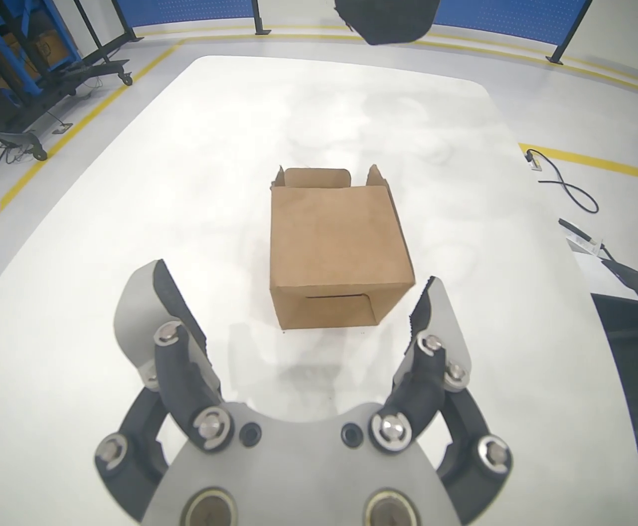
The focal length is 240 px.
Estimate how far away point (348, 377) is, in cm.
17.7
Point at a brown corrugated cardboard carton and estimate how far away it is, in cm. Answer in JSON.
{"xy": [340, 258], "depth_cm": 13.7}
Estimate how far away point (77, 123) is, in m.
1.56
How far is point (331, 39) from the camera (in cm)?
218.4
